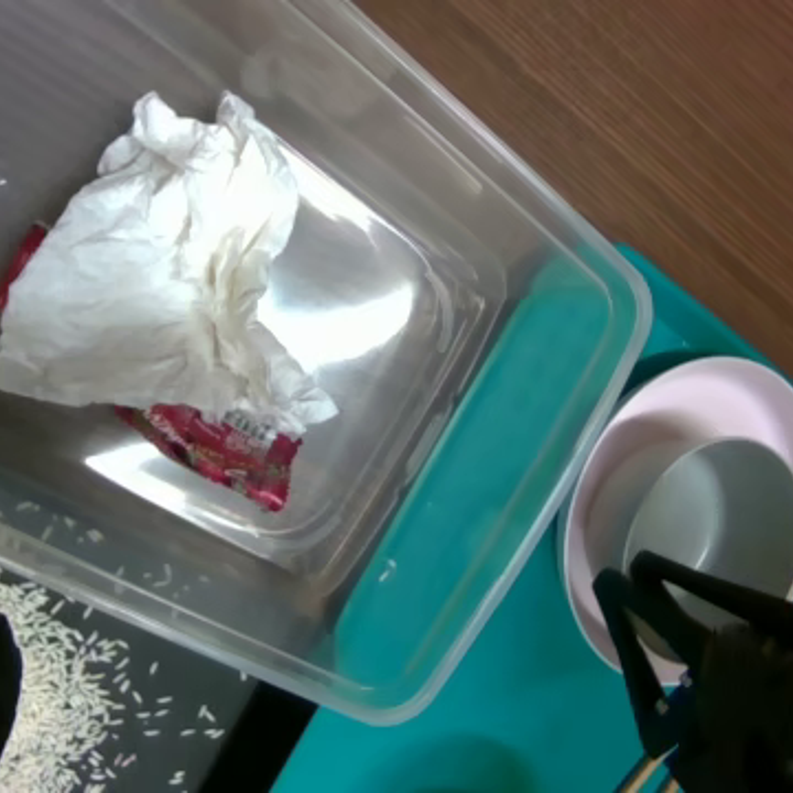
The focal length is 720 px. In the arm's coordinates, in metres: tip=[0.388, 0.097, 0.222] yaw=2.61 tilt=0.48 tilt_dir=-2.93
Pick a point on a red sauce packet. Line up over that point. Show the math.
Red sauce packet: at (232, 450)
Spot straight below the gripper: (181, 421)
Offset right in the image ≈ 0.020 m
Offset up in the image ≈ -0.013 m
Image right, in the arm's axes = (cos(yaw), sin(yaw)) = (cos(2.61), sin(2.61)) = (-0.862, 0.507)
Image up, in the arm's axes = (-sin(yaw), cos(yaw)) = (-0.507, -0.862)
Move = offset right * image right + offset up * image up = 0.020 * (-0.862, 0.507) + (-0.013) * (-0.507, -0.862) = (-0.011, 0.021) m
New position = tip + move = (0.388, 0.097) + (-0.011, 0.021) = (0.377, 0.118) m
Distance to move = sqrt((-0.011)^2 + 0.021^2) = 0.024 m
Lined up before moving (within 0.02 m)? 0.024 >= 0.02, so no
